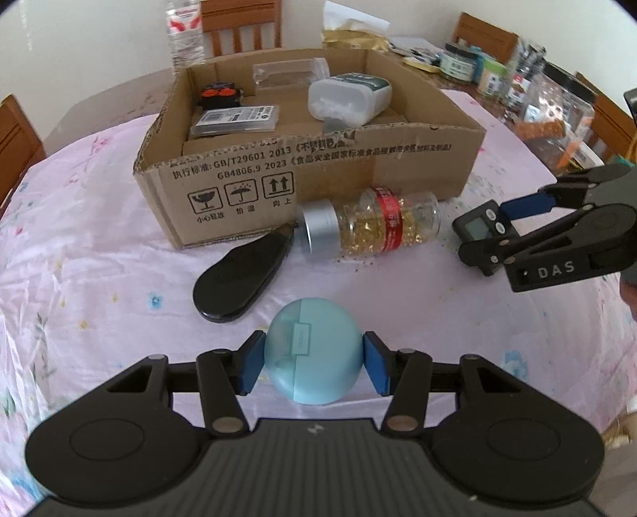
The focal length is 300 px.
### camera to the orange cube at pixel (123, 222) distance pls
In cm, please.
not in frame

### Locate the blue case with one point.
(313, 352)

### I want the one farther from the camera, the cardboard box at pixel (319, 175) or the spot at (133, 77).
spot at (133, 77)

